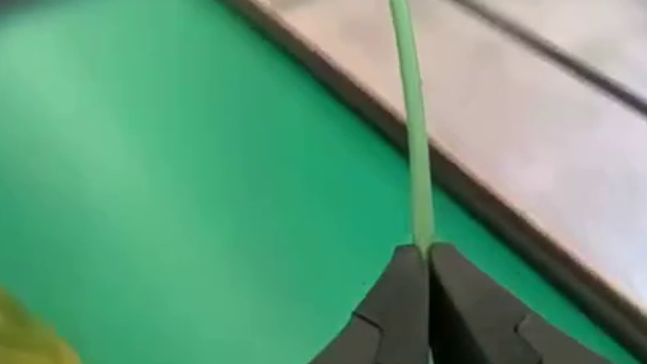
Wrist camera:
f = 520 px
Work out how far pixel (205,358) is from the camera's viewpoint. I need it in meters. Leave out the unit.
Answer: 0.332
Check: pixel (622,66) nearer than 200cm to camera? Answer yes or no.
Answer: Yes
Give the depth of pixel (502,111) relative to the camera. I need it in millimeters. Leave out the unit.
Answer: 1584
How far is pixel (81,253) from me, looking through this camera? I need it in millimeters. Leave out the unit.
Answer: 380
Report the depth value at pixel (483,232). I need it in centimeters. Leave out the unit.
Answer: 37.1
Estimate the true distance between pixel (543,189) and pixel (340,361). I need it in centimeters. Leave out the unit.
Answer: 148.7
